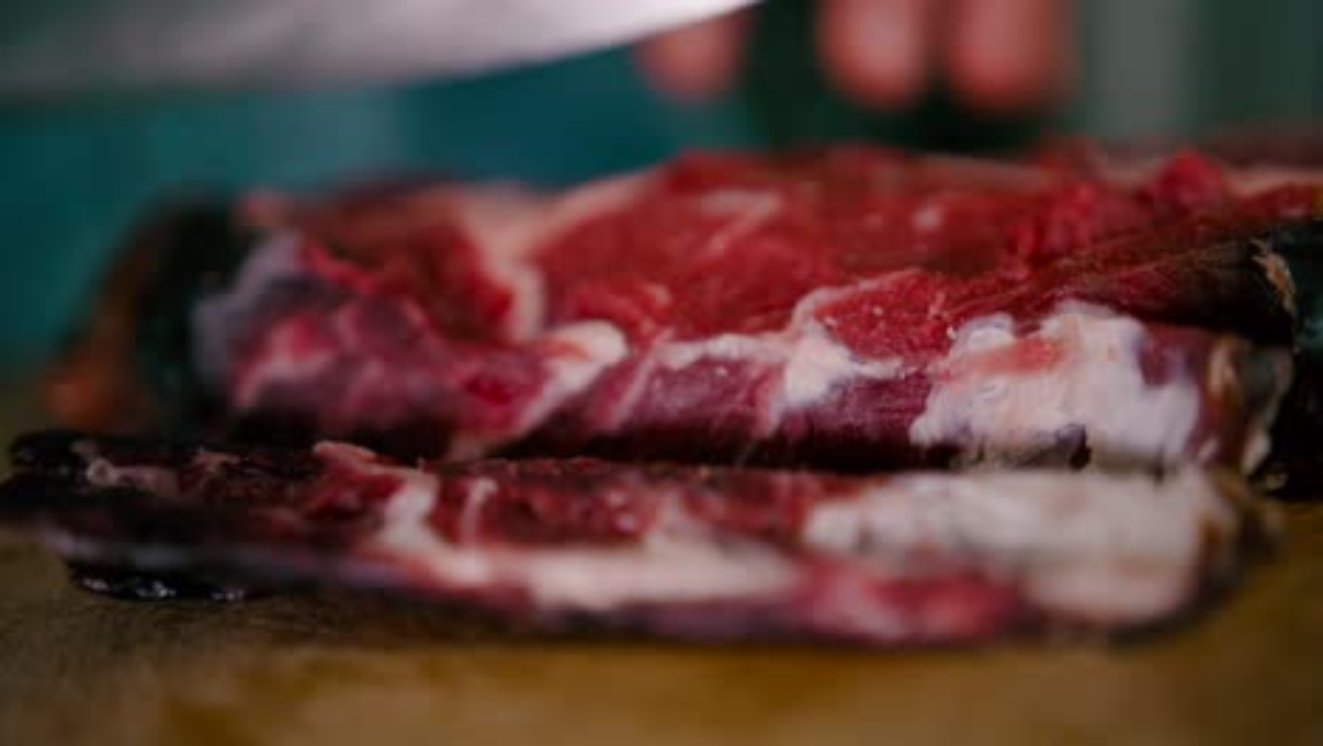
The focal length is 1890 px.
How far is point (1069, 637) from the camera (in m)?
0.237
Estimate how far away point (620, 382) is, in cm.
29.8
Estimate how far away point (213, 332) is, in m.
0.340
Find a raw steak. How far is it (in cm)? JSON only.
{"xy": [733, 317], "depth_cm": 29.8}
